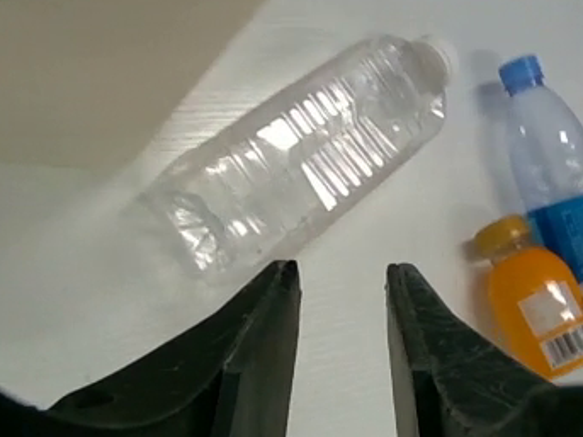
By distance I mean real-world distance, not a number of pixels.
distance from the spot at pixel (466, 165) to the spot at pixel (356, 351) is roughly seven inches
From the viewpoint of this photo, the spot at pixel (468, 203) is twenty inches away.
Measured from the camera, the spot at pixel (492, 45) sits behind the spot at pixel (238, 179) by seven inches.
